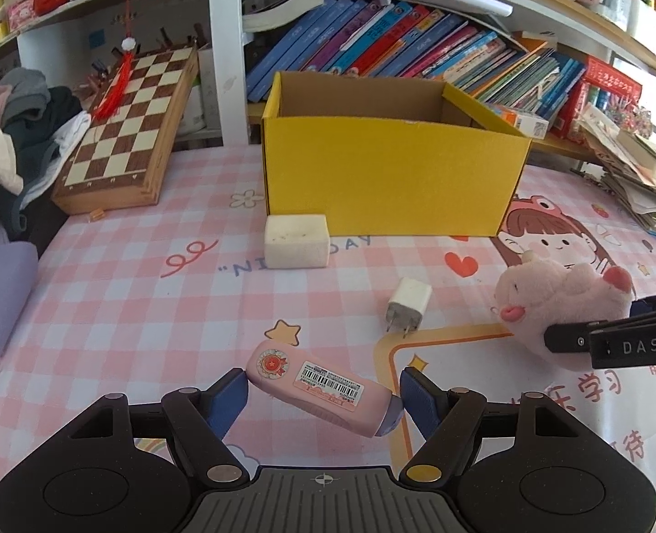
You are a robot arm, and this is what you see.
i need the depth for the wooden chessboard near [129, 127]
about 347 mm
Of the pig near [562, 305] and the open yellow cardboard box near [393, 178], is the latter farther from the camera?
yes
Compared with the pink pen-shaped case near [320, 390], is the white foam block near [296, 241] farther from the camera?
yes
Work out which of the white plug charger near [409, 306] and pixel [200, 503] is closer to the camera.
pixel [200, 503]
Is distance camera to pixel [355, 376] smaller than 60 mm?
no
